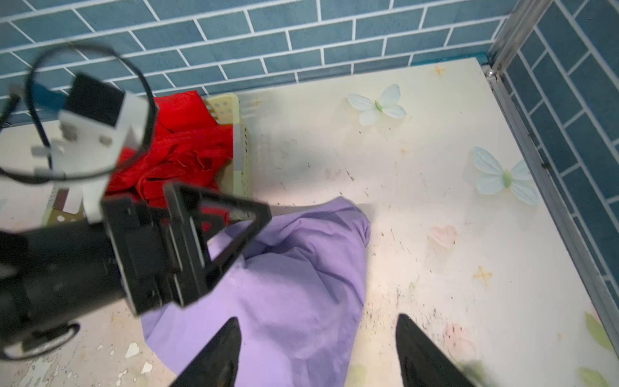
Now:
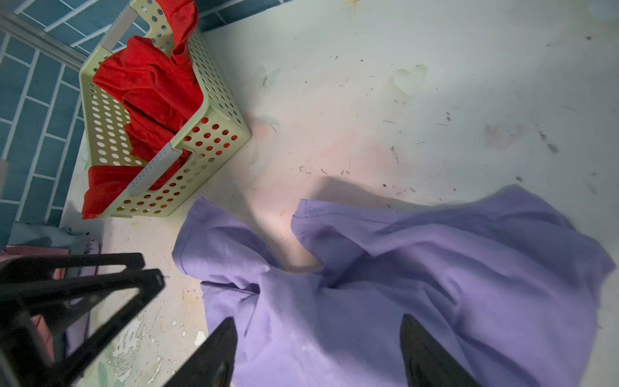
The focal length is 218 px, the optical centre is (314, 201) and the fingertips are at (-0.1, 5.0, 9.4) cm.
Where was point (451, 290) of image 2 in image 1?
[310, 247]
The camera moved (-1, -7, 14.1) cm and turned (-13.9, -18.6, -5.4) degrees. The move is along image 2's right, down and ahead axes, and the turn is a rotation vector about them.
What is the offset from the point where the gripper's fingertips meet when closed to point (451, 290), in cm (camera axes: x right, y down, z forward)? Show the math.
Match in image 1: (310, 247)
Lens distortion: small
Corrected for the turn = (310, 247) rotated by (13.9, 18.6, 5.4) degrees = (380, 197)
Disparity in y = 197 − 290 = -93 px
Pixels from centre = 197 − 201 = -4 px
Depth = (focal length × move down − pixels from centre × move ahead) ÷ disparity = (218 × (-7) − (-4) × 14.1) ÷ (-93) = (-1526 − (-56.4)) ÷ (-93) = -1469.6 ÷ (-93) = 15.8 cm
Right of the camera ≈ 9.9 cm
Down from the camera ≈ 6.0 cm
Offset = (right, down, depth) − fingertips = (9.9, 6.0, 15.8) − (-0.1, 5.0, 9.4) = (10.0, 1.0, 6.4) cm
Between the fingers? no
